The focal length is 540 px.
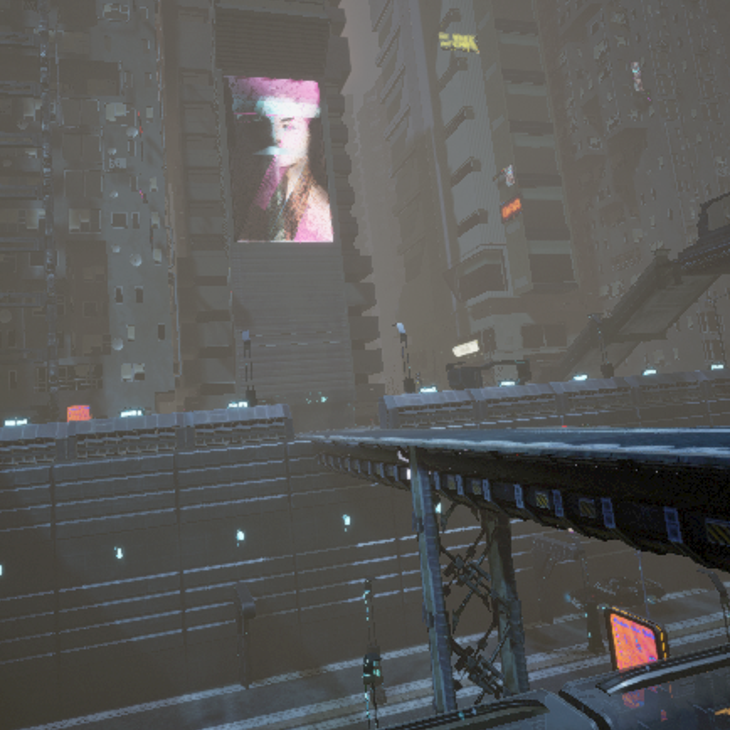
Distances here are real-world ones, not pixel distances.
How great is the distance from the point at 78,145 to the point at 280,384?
24.6 m

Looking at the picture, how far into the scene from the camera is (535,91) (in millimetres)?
60995

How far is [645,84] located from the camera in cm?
6382

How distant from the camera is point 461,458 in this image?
593 inches

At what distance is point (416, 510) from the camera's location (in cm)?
1845

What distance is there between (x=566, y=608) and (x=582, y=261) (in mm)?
51463

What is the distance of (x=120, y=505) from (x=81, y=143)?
29403mm

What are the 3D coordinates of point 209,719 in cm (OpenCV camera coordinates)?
(-720, 1613, 2436)

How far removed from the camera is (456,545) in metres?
32.8

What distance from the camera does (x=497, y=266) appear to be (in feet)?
198

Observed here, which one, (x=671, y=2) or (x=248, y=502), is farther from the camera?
(x=671, y=2)

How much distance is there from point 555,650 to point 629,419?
15.8 meters

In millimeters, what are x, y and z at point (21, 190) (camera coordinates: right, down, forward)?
(-26018, -13143, 37612)

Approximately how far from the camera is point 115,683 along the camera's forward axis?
2566 centimetres

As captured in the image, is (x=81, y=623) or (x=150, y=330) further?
(x=150, y=330)

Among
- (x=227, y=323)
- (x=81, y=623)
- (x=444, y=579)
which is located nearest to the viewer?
(x=81, y=623)

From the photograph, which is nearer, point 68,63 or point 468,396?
point 468,396

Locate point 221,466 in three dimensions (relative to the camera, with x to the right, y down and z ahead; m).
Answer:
(-7.86, 5.47, 28.48)

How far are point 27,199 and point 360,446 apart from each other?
3168 cm

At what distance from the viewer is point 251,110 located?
197 feet

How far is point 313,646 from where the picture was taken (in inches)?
1151

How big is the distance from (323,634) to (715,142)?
222 feet

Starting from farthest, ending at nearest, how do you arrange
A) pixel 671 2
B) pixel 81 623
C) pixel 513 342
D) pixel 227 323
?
pixel 671 2, pixel 513 342, pixel 227 323, pixel 81 623
